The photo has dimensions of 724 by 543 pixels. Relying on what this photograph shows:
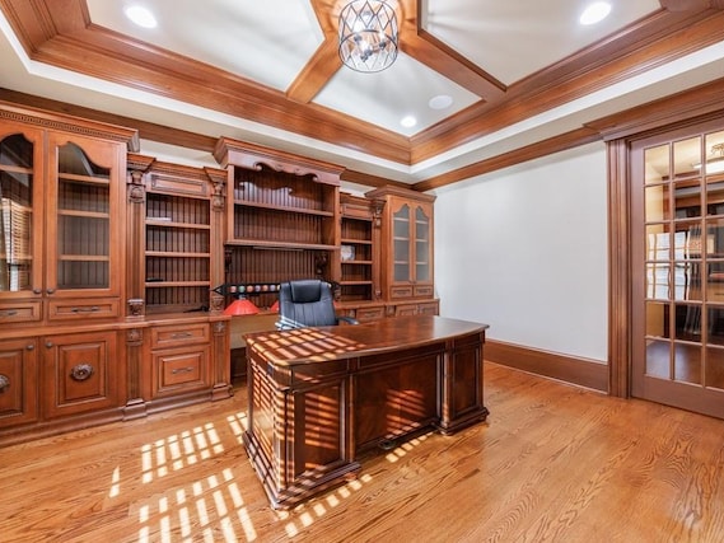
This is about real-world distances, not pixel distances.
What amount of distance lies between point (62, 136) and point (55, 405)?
1949mm

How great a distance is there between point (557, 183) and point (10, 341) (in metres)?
4.86

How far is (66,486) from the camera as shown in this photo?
6.19ft

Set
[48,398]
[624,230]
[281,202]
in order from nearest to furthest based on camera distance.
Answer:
[48,398]
[624,230]
[281,202]

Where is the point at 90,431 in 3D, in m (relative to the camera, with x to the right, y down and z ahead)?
(-1.99, 1.18, 2.50)

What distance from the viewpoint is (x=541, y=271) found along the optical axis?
3.62 meters

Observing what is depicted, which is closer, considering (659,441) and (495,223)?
(659,441)

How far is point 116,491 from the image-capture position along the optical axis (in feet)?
6.01

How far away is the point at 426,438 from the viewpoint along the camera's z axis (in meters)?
2.30

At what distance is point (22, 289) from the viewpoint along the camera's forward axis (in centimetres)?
241

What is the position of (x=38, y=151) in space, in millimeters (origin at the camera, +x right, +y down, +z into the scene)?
(-2295, -853, 2442)

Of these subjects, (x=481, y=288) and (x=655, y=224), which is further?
(x=481, y=288)

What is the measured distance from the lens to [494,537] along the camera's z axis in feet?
4.80

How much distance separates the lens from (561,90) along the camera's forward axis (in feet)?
9.10

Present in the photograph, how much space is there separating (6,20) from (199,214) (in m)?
1.72

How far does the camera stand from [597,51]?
2375mm

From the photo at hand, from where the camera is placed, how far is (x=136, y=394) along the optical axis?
2734 millimetres

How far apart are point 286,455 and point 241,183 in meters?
2.79

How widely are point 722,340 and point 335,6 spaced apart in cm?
375

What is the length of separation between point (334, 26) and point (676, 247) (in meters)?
3.26

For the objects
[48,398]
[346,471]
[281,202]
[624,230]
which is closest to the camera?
[346,471]

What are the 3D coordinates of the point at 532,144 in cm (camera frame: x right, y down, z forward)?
(184, -136, 342)
